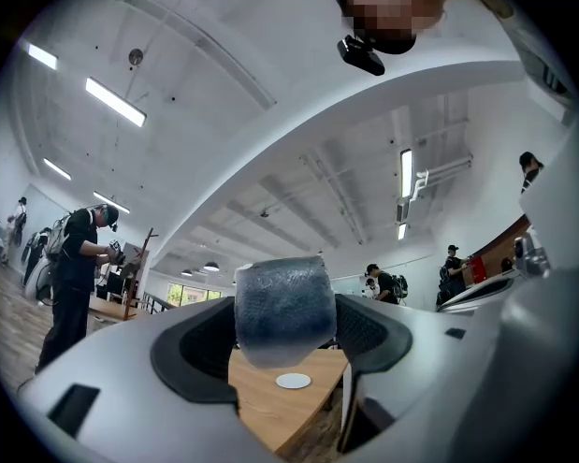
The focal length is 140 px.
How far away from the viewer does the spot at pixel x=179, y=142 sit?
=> 202.6 cm.
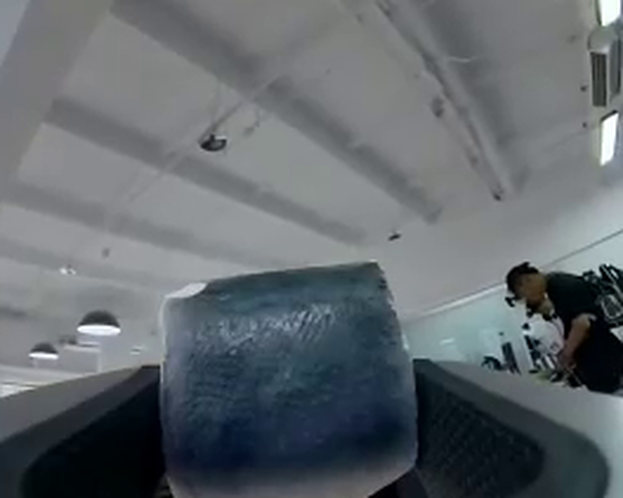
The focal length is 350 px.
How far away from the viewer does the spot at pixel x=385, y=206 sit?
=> 543.6 cm.
